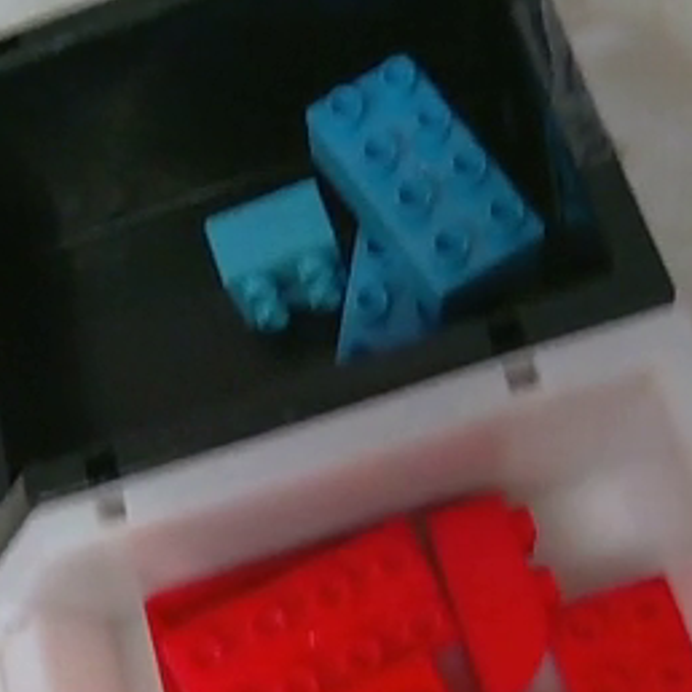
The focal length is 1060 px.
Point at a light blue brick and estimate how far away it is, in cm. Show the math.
Position in the image: (274, 242)
Edge pixels: (221, 281), (334, 239)
Span in pixels = sqrt((334 - 221)^2 + (281 - 239)^2) = 121 px
Actual span ≈ 3.2 cm
Distance from the camera = focal length * actual span / span in pixels = 1060 * 3.2 / 121 = 28.0 cm
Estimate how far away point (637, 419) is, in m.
0.22
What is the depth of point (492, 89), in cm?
27.5
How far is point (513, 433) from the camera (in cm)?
22.4
